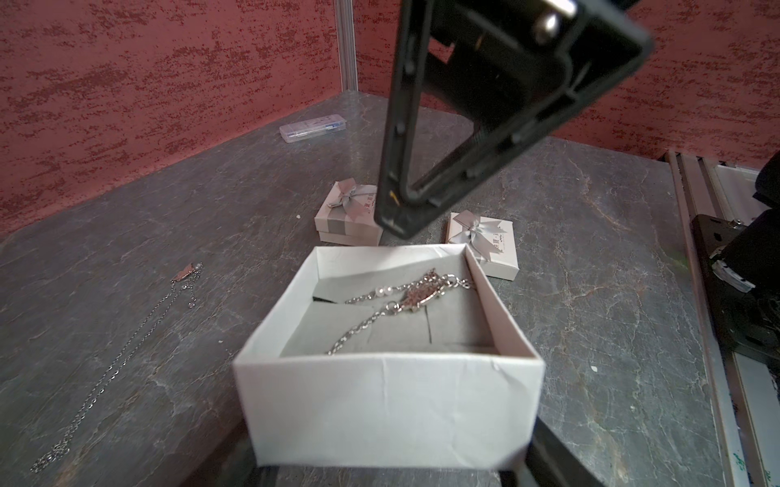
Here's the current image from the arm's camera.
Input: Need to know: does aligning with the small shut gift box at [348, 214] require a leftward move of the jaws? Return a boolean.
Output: True
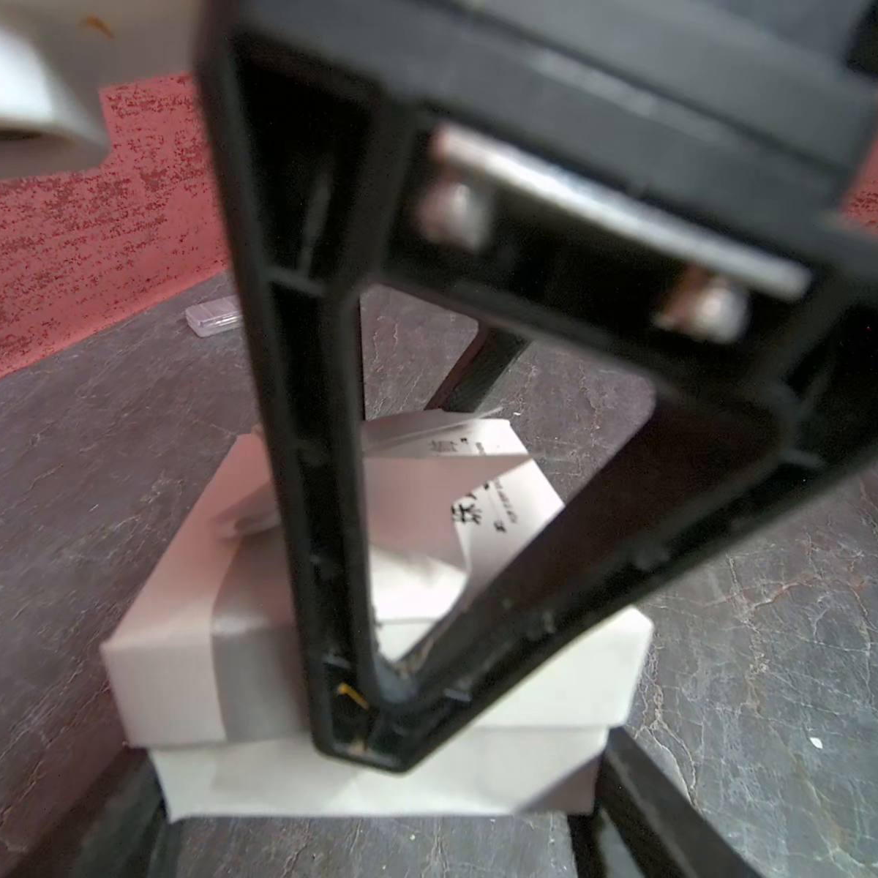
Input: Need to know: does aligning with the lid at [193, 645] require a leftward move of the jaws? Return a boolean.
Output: True
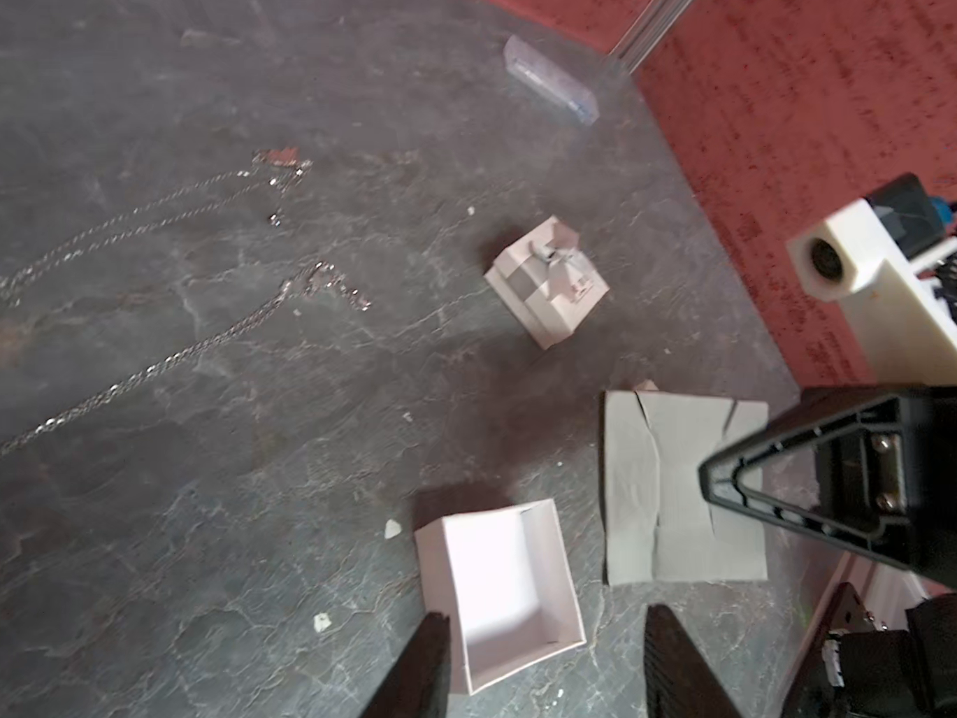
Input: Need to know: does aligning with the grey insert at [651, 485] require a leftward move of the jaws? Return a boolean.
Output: False
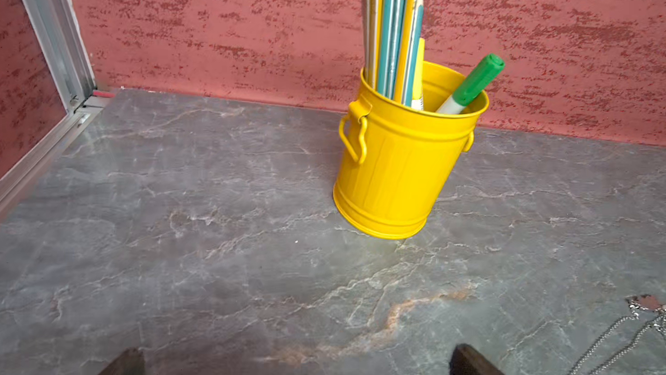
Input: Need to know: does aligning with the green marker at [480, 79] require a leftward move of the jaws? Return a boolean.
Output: False
